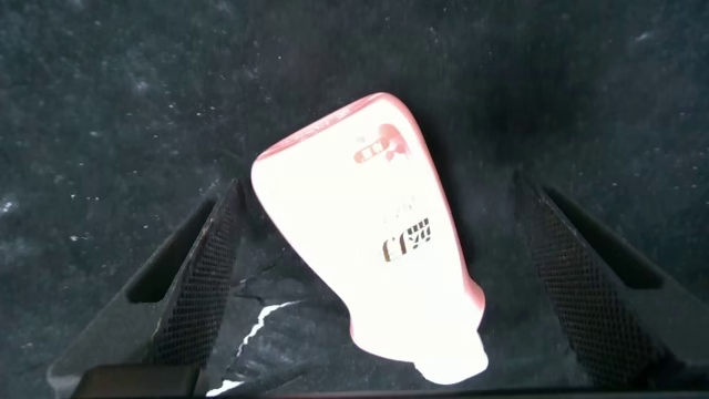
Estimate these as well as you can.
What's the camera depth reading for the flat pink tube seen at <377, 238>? 0.11 m
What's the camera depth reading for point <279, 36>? 0.11 m
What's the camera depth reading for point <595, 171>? 0.14 m
